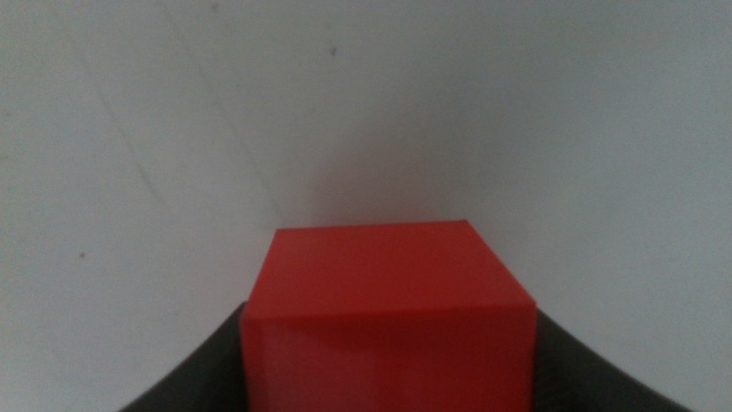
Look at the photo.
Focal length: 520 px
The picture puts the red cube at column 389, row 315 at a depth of four inches.
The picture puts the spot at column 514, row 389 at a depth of four inches.
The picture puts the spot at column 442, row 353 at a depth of four inches.
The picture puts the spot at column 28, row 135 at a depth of five inches.
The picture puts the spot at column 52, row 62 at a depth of five inches.
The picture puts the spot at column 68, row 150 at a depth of five inches.
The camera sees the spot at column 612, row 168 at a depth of six inches.
